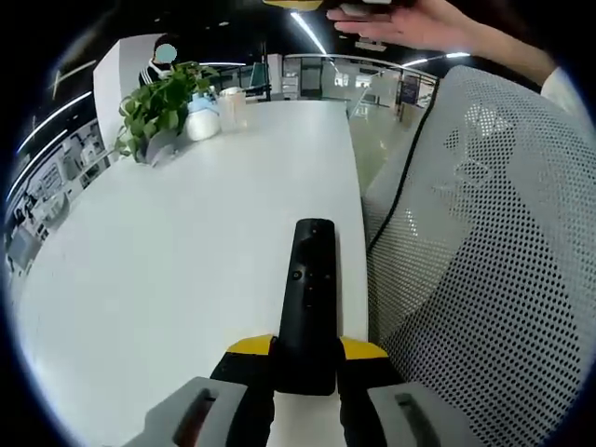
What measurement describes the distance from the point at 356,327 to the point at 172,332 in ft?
0.486

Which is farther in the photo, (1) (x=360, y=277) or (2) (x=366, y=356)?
(1) (x=360, y=277)

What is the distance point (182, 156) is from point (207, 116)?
6.99 inches

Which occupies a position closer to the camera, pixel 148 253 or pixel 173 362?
pixel 173 362

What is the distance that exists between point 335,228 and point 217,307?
0.134 meters

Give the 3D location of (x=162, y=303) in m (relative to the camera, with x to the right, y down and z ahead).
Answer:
(-0.135, 0.064, 0.140)

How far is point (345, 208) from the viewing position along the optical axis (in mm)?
222

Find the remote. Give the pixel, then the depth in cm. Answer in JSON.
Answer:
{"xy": [309, 298], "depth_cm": 12.3}

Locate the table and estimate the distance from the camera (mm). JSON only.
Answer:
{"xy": [168, 270], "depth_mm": 165}

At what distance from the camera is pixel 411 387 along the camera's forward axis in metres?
0.050

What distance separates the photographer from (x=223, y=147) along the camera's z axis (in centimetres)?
40.6

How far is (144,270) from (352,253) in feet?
0.730

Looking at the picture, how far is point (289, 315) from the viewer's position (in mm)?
120

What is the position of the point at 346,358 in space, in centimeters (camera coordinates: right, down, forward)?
(2.1, 6.3, 8.5)

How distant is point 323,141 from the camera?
39.7cm

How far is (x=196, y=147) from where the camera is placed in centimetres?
43.8

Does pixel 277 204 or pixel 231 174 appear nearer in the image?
pixel 277 204

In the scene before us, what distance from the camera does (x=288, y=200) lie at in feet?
0.777

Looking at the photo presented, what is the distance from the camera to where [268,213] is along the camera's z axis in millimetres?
222
